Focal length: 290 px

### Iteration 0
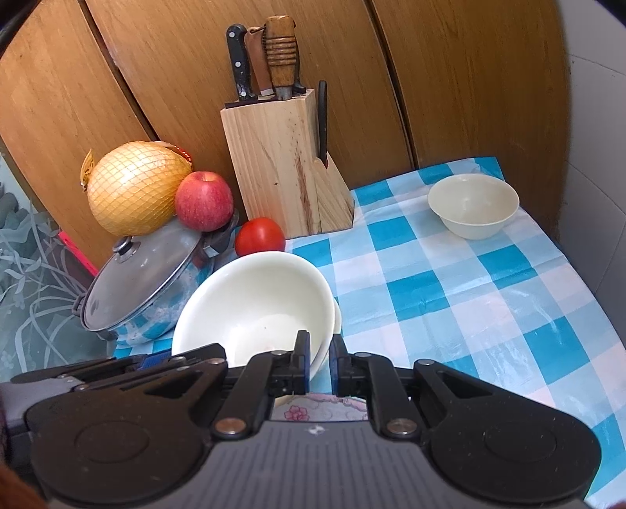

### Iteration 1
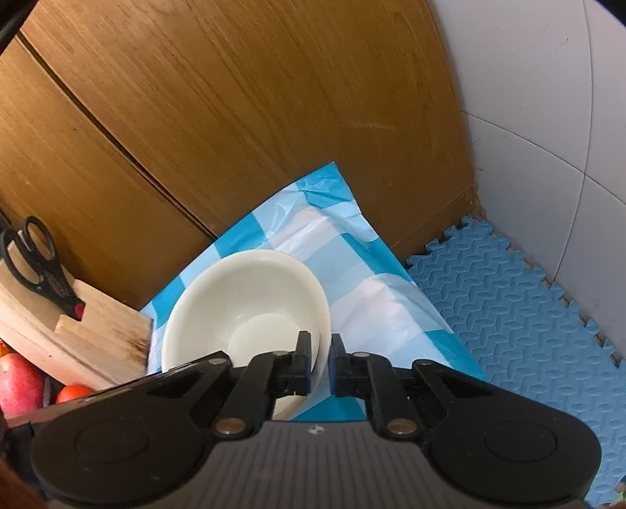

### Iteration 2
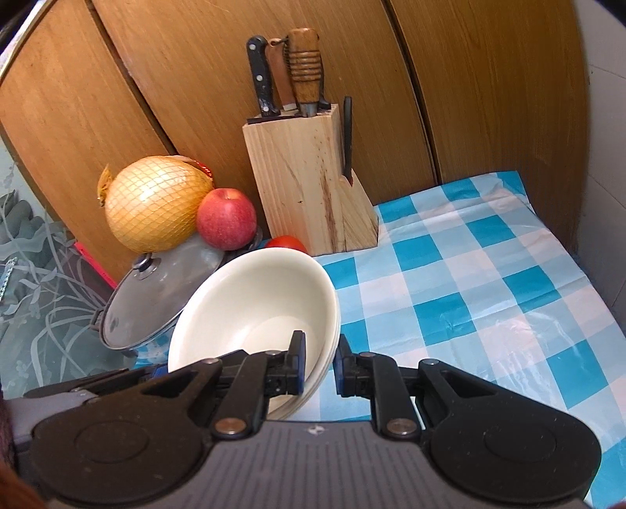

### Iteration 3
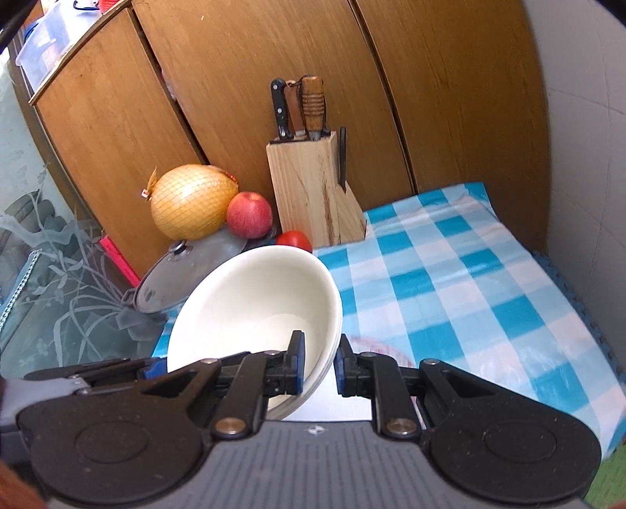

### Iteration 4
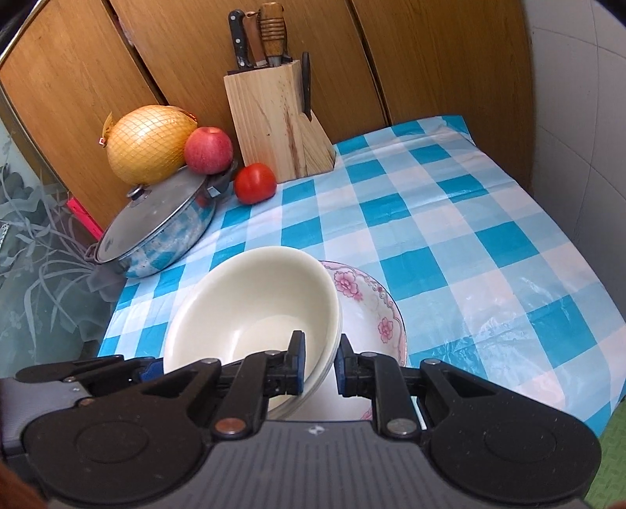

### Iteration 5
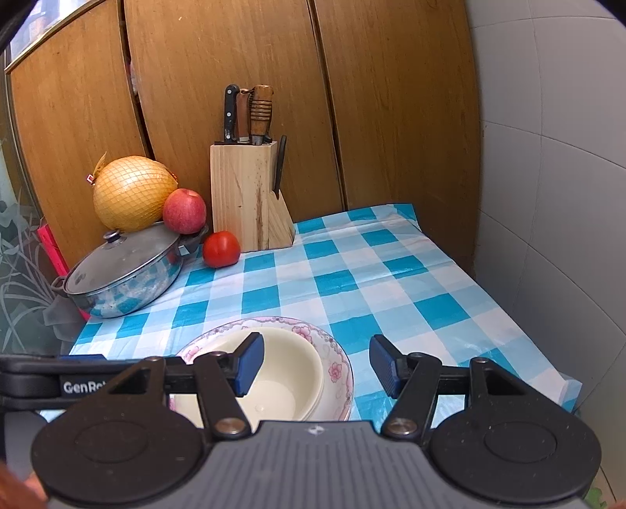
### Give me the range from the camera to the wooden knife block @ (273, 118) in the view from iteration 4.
About 0.410m.

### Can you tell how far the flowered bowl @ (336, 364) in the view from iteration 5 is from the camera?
About 0.242m.

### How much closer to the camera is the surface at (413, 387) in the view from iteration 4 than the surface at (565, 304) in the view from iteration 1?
0.252m.

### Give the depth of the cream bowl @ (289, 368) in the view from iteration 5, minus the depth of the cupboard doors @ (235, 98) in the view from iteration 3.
-0.219m.

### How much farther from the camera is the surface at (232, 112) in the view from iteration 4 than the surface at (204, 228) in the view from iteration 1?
0.101m.

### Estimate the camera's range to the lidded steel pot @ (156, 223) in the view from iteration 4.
About 0.377m.

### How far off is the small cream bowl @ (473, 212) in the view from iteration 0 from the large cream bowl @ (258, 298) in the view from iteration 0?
About 0.297m.

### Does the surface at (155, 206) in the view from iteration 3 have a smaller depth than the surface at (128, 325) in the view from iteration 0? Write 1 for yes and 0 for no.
0

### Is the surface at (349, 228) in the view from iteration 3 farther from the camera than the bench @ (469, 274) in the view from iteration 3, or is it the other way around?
The surface at (349, 228) in the view from iteration 3.

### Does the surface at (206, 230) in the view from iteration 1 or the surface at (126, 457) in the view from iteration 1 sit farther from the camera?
The surface at (206, 230) in the view from iteration 1.

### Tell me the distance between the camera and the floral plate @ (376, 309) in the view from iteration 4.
About 0.215m.

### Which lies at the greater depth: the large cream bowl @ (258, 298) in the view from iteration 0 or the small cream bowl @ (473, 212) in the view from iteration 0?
The small cream bowl.

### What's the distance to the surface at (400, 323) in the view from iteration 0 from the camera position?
About 0.276m.

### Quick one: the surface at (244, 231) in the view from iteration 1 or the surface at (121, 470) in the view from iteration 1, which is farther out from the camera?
The surface at (244, 231) in the view from iteration 1.

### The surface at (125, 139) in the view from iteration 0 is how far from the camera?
About 0.389m.

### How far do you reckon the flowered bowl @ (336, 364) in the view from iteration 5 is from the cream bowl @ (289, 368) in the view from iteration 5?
About 0.040m.

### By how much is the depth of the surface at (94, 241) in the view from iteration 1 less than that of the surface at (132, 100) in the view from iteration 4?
0.168m.

